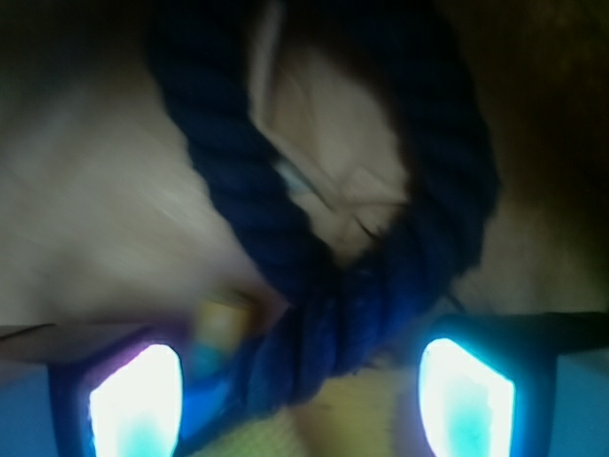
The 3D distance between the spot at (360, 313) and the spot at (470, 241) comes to 3.3 cm.
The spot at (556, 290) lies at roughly 8.9 cm from the camera.
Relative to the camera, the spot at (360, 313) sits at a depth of 7.4 cm.
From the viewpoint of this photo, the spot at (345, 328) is 7.4 cm away.
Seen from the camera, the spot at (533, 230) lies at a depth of 8.8 cm.
